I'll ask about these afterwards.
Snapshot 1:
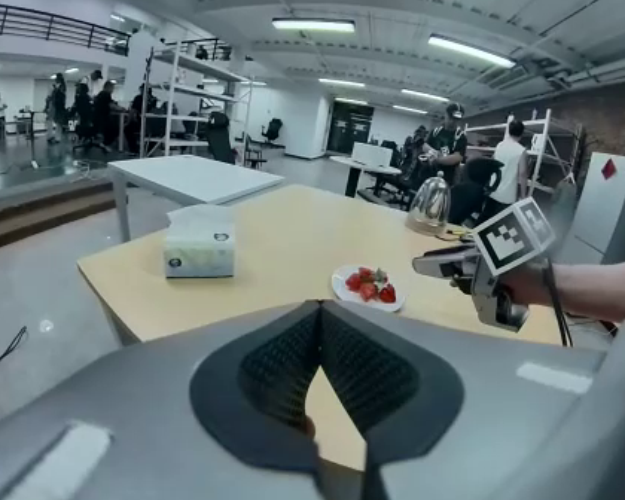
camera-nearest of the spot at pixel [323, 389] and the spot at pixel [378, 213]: spot at pixel [323, 389]
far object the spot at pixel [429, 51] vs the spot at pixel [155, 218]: spot at pixel [429, 51]
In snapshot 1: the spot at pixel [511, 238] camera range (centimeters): 20.9
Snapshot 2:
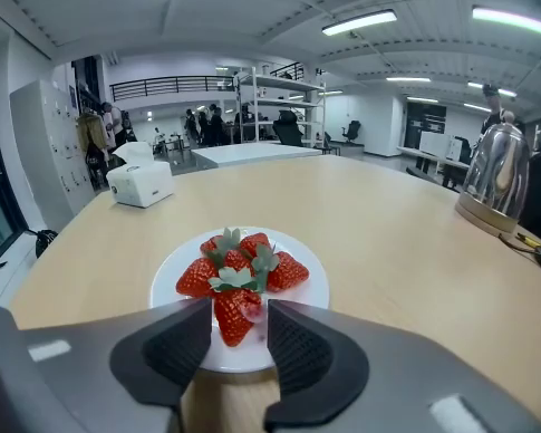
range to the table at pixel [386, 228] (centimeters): 22.5
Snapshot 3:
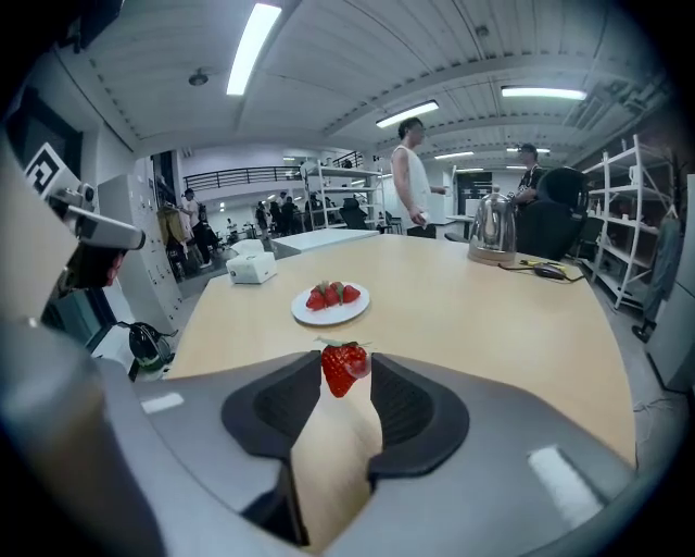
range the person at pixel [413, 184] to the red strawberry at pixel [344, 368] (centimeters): 140.9
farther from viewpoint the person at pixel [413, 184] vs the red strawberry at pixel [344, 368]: person
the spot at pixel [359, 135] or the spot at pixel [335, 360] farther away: spot at pixel [359, 135]
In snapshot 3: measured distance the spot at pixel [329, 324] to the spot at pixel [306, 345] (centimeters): 5.2
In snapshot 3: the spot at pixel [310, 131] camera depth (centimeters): 287.0
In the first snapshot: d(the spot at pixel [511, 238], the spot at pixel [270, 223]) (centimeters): 58.0
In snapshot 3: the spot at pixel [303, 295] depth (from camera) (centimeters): 34.3
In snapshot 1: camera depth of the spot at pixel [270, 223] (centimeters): 66.3
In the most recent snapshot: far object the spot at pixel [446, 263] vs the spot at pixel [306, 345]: spot at pixel [446, 263]
